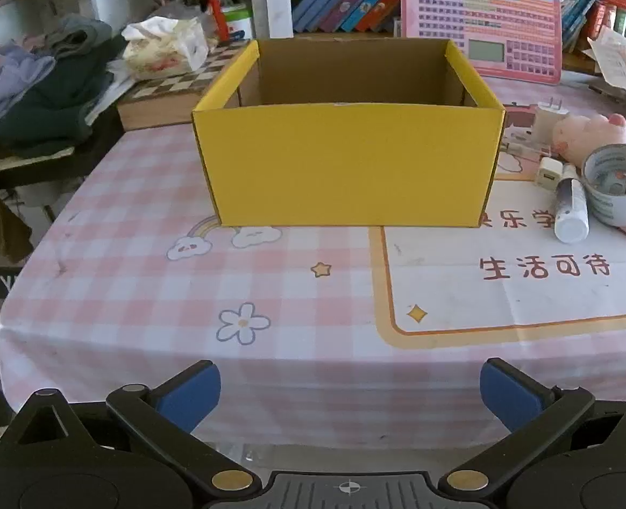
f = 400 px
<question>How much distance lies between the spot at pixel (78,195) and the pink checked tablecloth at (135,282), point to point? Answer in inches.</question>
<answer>8.2</answer>
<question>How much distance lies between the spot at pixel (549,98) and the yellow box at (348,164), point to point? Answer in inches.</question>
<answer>19.8</answer>
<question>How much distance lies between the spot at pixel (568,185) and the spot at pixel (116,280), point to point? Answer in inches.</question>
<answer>17.3</answer>
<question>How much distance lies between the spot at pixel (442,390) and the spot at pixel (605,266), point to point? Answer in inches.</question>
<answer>7.9</answer>
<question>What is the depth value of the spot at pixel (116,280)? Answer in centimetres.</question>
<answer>33.2</answer>
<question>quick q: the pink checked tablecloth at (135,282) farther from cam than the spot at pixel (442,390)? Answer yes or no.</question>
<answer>yes</answer>
